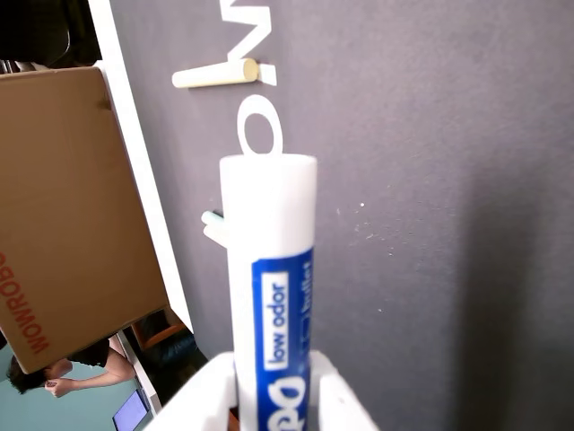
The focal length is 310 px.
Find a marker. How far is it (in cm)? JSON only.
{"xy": [269, 268], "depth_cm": 6.6}
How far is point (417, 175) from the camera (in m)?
0.102
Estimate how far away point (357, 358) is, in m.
0.157
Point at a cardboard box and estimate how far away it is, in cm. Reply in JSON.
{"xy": [72, 207], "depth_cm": 44.1}
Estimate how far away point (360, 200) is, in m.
0.124
